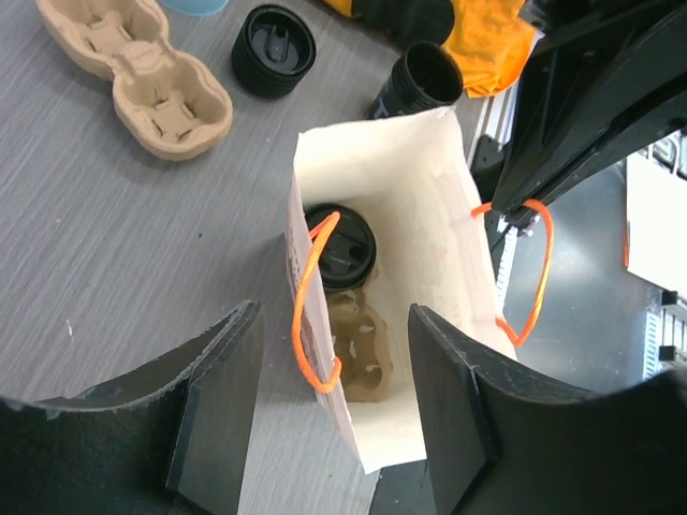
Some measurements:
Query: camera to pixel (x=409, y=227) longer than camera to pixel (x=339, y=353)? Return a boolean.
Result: False
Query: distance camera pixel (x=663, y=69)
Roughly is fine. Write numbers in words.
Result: Six inches.
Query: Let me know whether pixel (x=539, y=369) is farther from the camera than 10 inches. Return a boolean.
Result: True
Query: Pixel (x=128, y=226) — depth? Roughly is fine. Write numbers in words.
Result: Eighteen inches.
